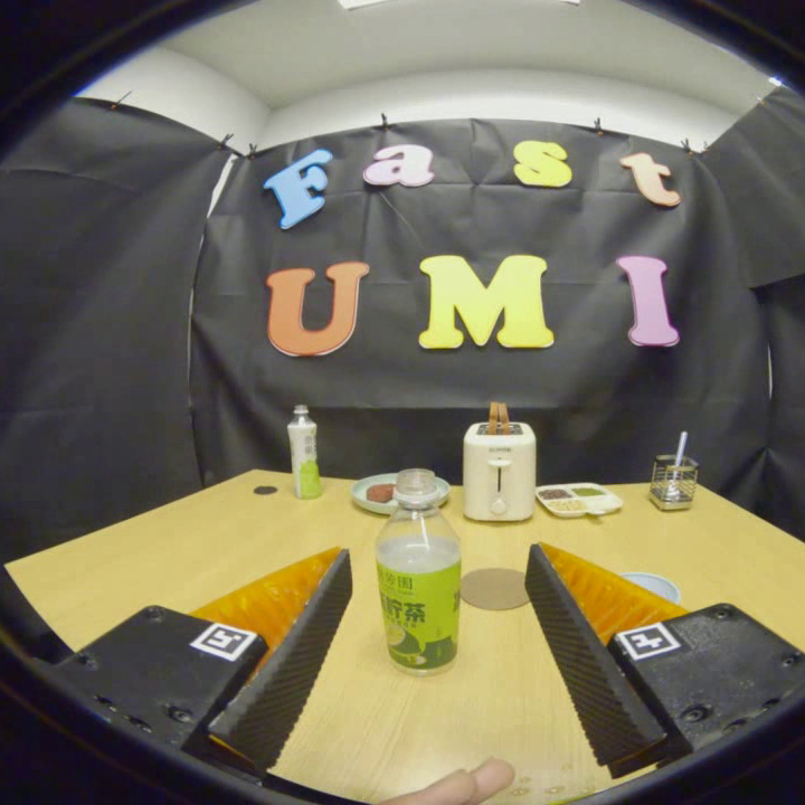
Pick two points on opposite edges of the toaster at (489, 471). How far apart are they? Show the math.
Actual size ≈ 11.8 cm
Opposite edges: (463, 471), (534, 471)
Size in pixels = 534 - 463 = 71 px
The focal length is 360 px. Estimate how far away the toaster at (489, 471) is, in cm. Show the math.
Depth = focal length × actual size / size in pixels = 360 × 11.8 / 71 = 59.8 cm
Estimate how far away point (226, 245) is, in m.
0.879
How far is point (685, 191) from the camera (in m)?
0.779
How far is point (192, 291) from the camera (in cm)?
87.6
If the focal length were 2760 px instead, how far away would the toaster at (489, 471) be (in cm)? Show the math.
Depth = focal length × actual size / size in pixels = 2760 × 11.8 / 71 = 458.7 cm
